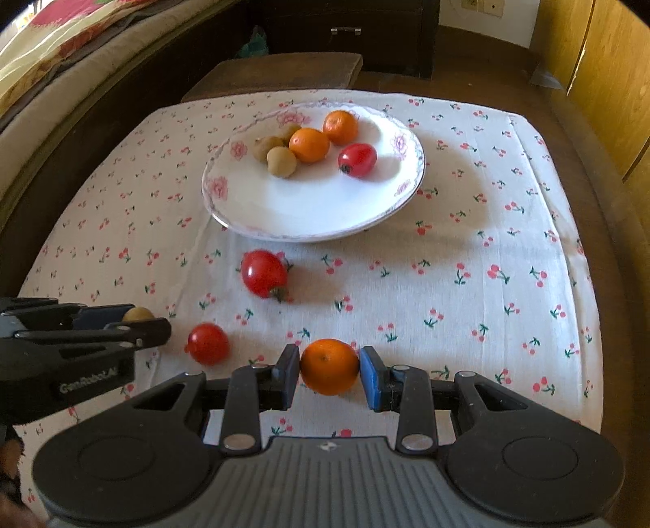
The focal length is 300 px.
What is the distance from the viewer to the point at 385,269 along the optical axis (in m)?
0.212

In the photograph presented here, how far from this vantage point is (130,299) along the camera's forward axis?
0.718 feet

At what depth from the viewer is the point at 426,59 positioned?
72.6 centimetres

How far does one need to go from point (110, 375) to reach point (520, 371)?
235 mm

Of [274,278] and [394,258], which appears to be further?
[394,258]

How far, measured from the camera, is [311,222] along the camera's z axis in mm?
231

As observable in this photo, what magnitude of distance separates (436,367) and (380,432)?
0.173 feet

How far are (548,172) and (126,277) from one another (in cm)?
43.2

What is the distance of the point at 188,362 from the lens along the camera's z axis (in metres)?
0.192

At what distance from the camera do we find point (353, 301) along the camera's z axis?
0.203m

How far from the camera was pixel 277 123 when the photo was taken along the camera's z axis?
0.911 feet

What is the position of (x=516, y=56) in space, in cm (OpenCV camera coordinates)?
(79.9, -95.5, 81.3)

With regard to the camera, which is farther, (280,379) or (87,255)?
(87,255)

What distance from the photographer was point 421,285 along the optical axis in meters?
0.204

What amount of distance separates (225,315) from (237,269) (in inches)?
1.49

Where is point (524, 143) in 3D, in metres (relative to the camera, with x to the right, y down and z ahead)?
(0.226, -0.160, 0.267)

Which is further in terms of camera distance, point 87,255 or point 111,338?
point 87,255

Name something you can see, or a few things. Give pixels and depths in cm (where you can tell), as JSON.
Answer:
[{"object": "dark wooden stool", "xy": [276, 73], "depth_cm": 39.0}, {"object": "sofa", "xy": [61, 81]}, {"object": "white floral plate", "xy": [309, 211], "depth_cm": 23.7}, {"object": "white cherry-print cloth", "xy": [467, 284], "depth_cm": 20.0}]
